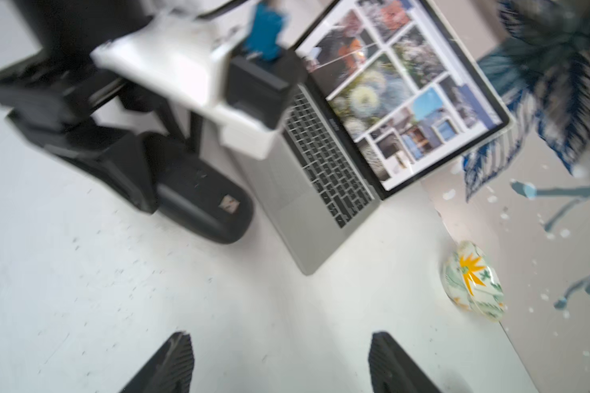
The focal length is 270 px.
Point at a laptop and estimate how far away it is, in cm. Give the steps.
Location: (397, 103)
Endpoints: (296, 43), (404, 187)
Size in the image = √((404 - 296)² + (187 - 43)²) = 180 px
Physical size ≈ 29.6 cm
Depth = focal length × physical size / size in the image = 270 × 29.6 / 180 = 44.4 cm
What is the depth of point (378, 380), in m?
0.09
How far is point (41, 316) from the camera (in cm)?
19.8
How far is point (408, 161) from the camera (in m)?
0.44
